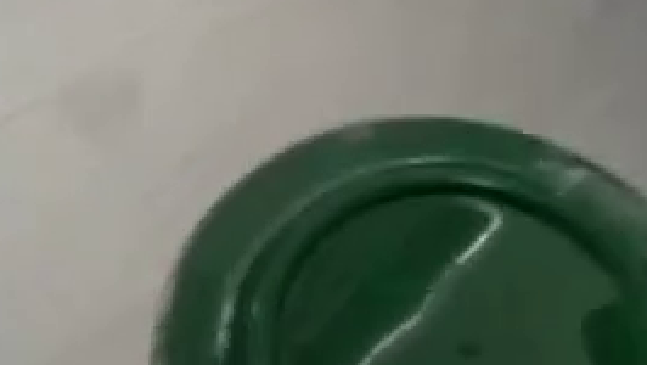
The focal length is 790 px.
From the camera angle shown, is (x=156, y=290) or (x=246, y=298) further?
(x=156, y=290)

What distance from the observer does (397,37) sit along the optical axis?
233 mm

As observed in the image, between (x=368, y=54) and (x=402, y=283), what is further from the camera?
(x=368, y=54)

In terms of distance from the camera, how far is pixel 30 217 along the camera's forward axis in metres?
0.18

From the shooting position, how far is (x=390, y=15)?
0.24 meters

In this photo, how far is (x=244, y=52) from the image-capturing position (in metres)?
0.22

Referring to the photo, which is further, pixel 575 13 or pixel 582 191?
pixel 575 13

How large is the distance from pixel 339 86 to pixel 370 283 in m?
0.15

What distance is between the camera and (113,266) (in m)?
0.18

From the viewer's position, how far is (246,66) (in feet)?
0.72

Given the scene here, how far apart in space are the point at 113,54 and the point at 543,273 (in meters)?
0.17

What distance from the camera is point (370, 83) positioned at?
0.22 m

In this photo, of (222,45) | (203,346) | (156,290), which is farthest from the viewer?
(222,45)

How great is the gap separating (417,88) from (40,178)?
0.10m

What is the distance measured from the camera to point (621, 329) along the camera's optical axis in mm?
67

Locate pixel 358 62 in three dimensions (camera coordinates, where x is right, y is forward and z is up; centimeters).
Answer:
(1.0, 22.5, 3.3)

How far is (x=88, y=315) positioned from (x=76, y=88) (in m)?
0.07

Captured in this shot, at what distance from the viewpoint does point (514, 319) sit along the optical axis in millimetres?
68

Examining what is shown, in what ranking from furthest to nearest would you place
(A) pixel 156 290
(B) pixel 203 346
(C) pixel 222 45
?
(C) pixel 222 45 → (A) pixel 156 290 → (B) pixel 203 346

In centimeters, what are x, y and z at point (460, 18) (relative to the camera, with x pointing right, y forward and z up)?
(4.1, 24.1, 4.8)

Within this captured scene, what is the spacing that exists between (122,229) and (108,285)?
0.60 inches

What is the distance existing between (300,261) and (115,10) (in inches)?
7.05

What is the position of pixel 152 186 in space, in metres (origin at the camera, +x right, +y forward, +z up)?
(-0.042, 0.193, -0.001)
